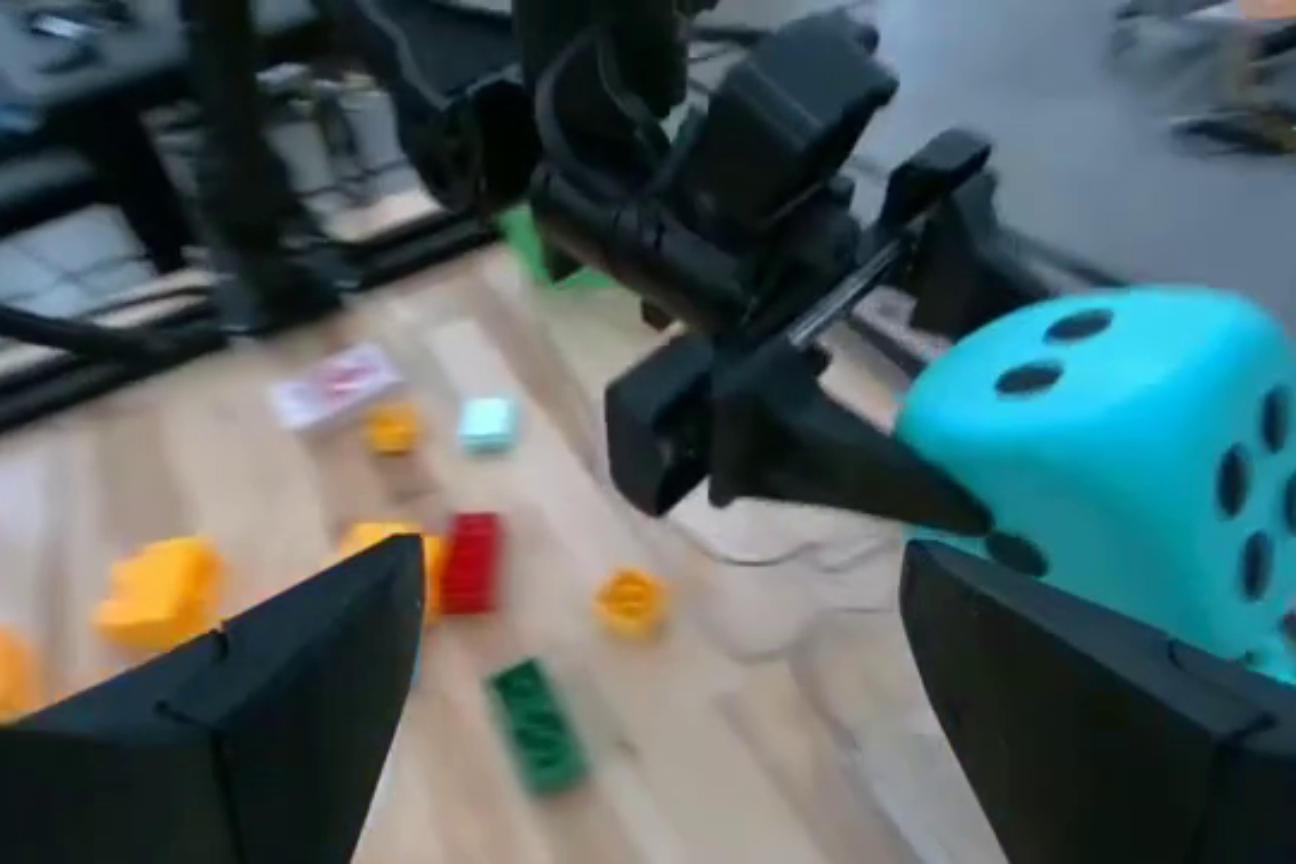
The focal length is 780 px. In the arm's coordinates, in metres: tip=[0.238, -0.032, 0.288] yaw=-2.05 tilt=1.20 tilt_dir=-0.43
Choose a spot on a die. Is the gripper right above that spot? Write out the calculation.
Die: at (1117, 416)
Going straight down, the gripper lands: below the image
Gap right in the image ≈ 0.106 m
Gap up in the image ≈ 0.069 m
Image right, in the arm's axes = (cos(yaw), sin(yaw)) = (cos(-2.05), sin(-2.05)) = (-0.461, -0.887)
Image up, in the arm's axes = (-sin(yaw), cos(yaw)) = (0.887, -0.461)
Move = gap right * image right + gap up * image up = 0.106 * (-0.461, -0.887) + 0.069 * (0.887, -0.461) = (0.012, -0.126) m
New position = tip + move = (0.238, -0.032) + (0.012, -0.126) = (0.250, -0.158) m
Length of the move = sqrt(0.012^2 + (-0.126)^2) = 0.127 m
Lined up (within 0.02 m)? 0.127 >= 0.02, so no
